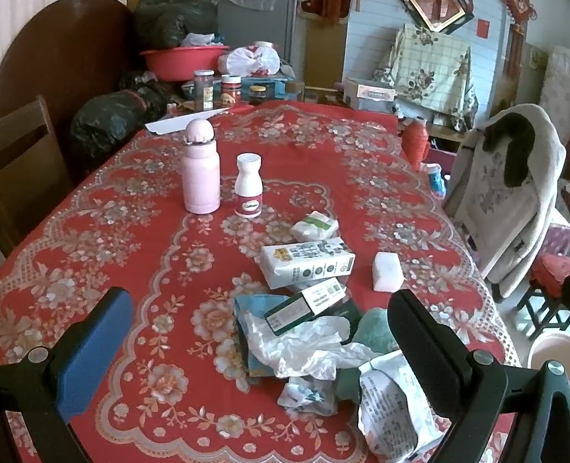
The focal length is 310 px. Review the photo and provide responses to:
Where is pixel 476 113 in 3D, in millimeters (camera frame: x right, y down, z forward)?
(2057, -1188, 2589)

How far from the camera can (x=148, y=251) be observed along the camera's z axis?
0.44 metres

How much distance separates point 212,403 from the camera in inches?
10.65

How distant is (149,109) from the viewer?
1083mm

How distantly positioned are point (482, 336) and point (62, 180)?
121.1cm

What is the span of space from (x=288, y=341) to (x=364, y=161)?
2.065 ft

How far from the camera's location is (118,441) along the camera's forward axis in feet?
0.70

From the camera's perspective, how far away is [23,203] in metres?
0.67

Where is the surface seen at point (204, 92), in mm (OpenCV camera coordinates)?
(-264, -463, 915)

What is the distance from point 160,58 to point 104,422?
1.45 metres

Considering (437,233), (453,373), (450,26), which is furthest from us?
(450,26)

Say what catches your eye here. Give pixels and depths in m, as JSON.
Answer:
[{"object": "worktop", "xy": [32, 242], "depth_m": 0.407}, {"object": "white bottle", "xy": [249, 185], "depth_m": 0.504}, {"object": "white carton", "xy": [307, 264], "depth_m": 0.374}, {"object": "torn printed wrapper", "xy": [396, 410], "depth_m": 0.238}, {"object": "pink flask", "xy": [202, 170], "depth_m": 0.483}, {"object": "small dark green box", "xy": [302, 307], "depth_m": 0.276}]

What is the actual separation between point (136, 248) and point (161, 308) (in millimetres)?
135

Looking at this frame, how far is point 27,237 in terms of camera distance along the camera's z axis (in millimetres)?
413

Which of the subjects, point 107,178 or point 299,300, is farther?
point 107,178

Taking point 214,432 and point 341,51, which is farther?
point 341,51

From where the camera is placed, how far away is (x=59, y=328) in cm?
29.9

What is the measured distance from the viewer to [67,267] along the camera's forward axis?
382 millimetres
